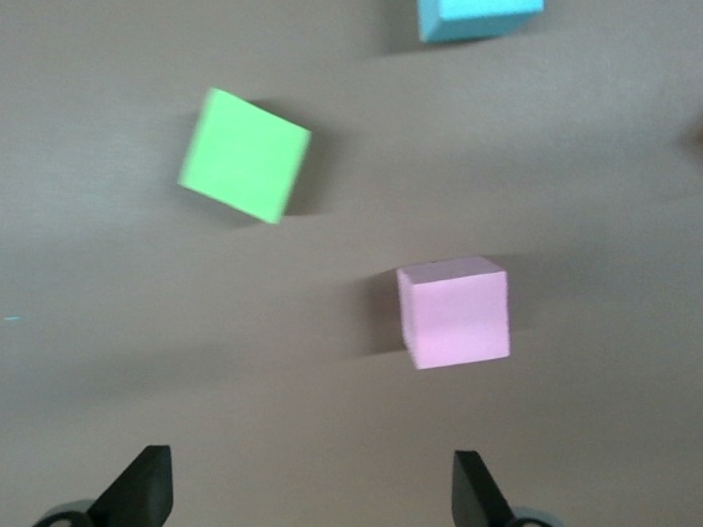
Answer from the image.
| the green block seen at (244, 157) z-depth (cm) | 28 |
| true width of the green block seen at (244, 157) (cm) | 6 |
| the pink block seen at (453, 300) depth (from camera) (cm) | 31 |
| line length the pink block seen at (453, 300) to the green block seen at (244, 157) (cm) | 16 |
